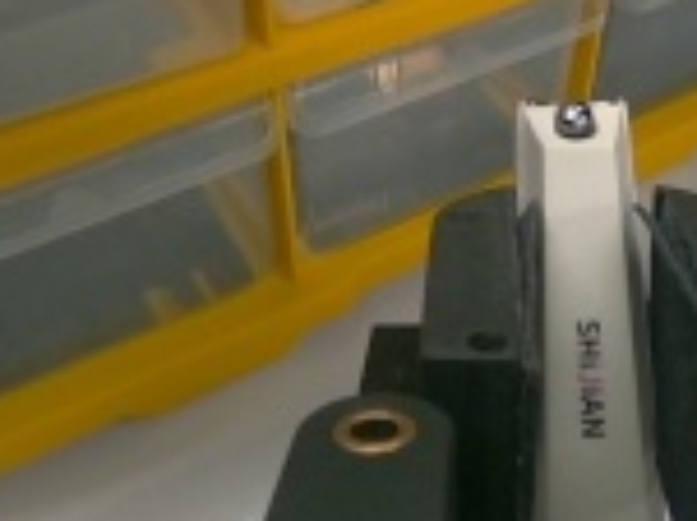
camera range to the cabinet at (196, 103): 27 cm
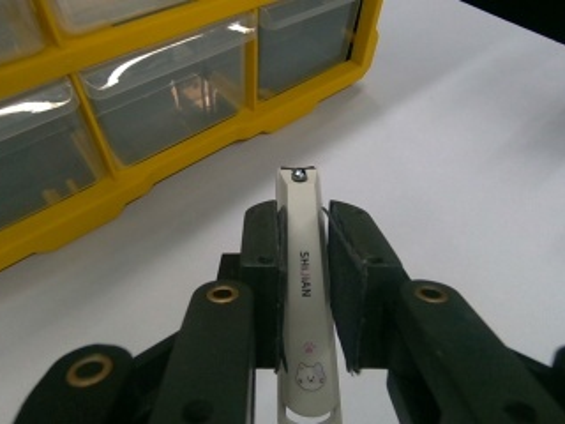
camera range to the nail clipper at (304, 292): 8 cm
